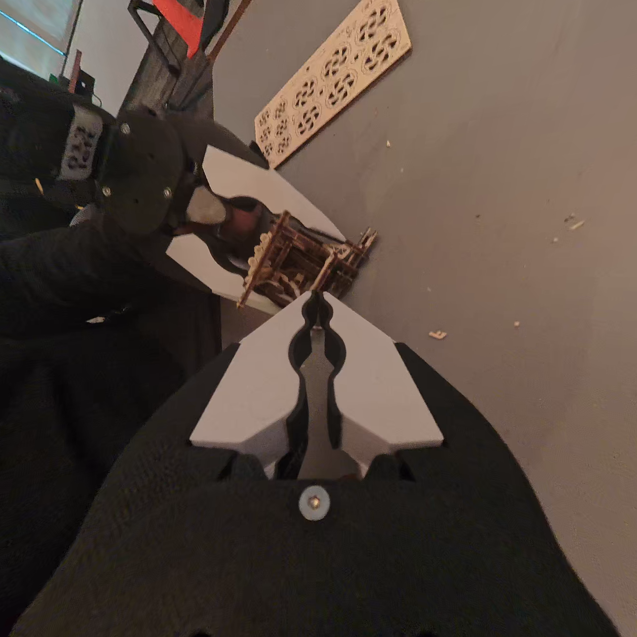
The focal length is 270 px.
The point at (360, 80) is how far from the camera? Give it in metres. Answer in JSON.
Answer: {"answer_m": 0.211}
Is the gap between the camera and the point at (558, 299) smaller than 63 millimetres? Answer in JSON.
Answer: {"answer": false}
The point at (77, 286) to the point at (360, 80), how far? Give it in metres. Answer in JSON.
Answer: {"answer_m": 0.346}
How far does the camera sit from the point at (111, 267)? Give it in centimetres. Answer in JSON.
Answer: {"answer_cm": 28.1}
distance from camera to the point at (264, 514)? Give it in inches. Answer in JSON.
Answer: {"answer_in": 1.9}
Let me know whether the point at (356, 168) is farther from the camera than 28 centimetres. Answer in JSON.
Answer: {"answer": false}
